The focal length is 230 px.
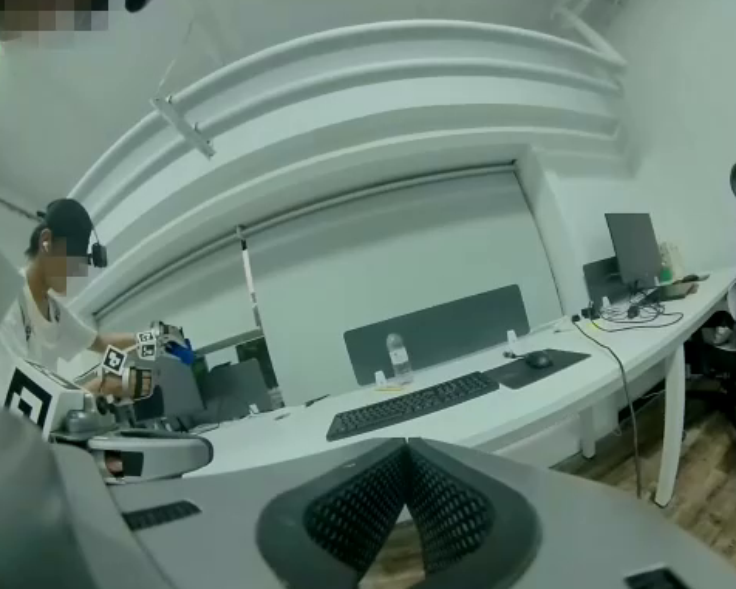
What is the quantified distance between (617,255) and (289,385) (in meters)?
1.80

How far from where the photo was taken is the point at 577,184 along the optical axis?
990mm

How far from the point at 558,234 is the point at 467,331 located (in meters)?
0.82

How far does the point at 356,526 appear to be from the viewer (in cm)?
6.3

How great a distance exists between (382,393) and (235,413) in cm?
71.6

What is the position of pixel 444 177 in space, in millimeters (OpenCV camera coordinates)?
(421, -697, 1257)

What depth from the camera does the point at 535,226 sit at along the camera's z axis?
117.7 cm

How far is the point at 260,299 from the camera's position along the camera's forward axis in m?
1.31

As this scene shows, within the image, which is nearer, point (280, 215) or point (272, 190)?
point (272, 190)

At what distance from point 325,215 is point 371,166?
0.37m

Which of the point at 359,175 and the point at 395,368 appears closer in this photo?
the point at 395,368

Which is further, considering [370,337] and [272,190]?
[272,190]

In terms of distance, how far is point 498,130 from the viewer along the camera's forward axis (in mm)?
1085

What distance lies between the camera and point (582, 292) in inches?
36.09

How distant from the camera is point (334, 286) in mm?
1259

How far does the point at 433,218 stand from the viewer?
124.7cm

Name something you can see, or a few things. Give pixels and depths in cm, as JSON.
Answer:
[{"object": "keyboard", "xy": [413, 405], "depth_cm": 52.5}]

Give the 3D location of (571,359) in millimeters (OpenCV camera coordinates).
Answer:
(528, 162, 453)
